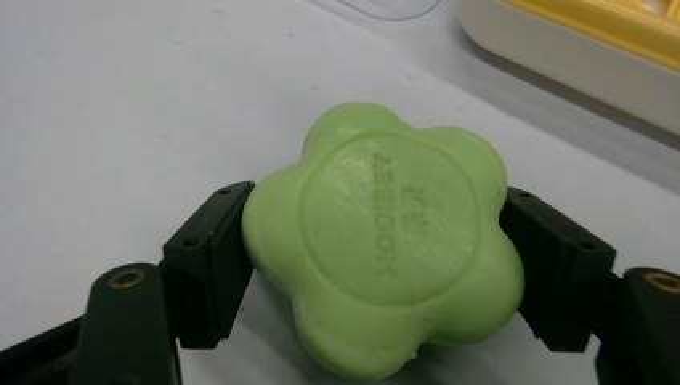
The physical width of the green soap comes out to 56 mm.
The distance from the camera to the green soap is 66 mm.
